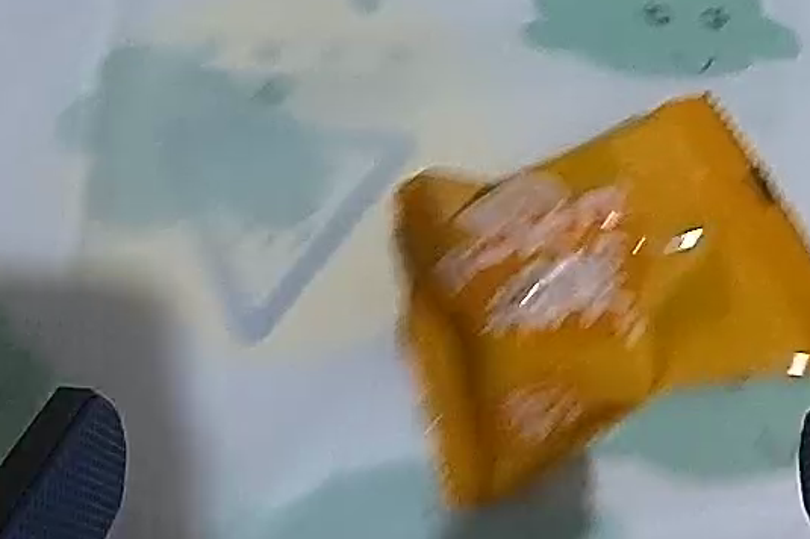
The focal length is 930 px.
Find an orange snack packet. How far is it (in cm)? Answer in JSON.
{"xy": [580, 286], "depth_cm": 15.4}
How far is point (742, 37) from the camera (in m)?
0.225
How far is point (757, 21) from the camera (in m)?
0.228
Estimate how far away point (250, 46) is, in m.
0.216
